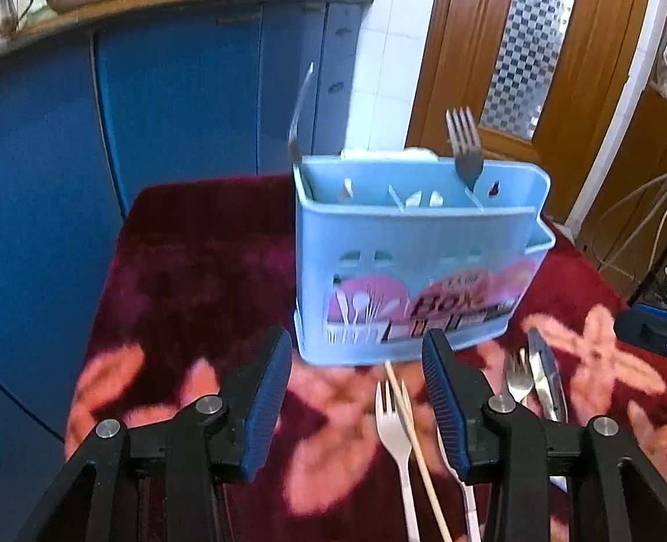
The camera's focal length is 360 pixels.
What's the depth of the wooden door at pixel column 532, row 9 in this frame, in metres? 0.973 metres
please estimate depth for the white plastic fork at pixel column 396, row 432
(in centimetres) 22.8 centimetres
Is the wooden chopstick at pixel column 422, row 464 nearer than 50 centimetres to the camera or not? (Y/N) Y
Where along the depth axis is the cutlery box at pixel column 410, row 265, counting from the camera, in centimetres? 20.8 centimetres
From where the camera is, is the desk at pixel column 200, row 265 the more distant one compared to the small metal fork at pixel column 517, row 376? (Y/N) Y
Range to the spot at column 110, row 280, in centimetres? 31.1 centimetres
